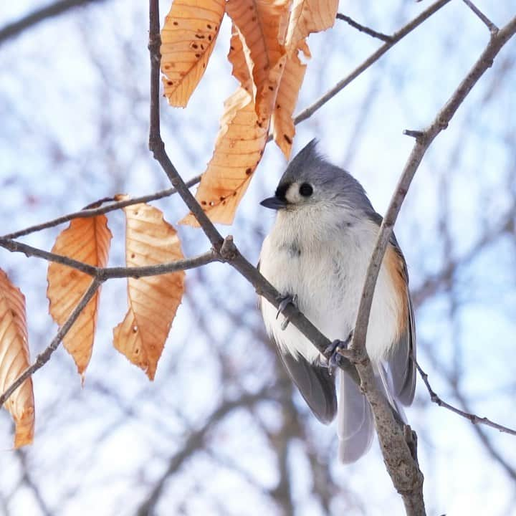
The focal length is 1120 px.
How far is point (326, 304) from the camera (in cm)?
49.8
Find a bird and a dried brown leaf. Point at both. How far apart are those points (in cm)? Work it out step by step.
Bird: pixel (332, 294), depth ≈ 49.3 cm
Dried brown leaf: pixel (149, 289), depth ≈ 40.6 cm
Difference in the image plane ≈ 7.2 cm
Depth difference = 49.3 − 40.6 = 8.7 cm
Distance = √(difference in the image plane² + depth difference²) = √(7.2² + 8.7²) = 11.3 cm
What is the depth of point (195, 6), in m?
0.37
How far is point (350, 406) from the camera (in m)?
0.54
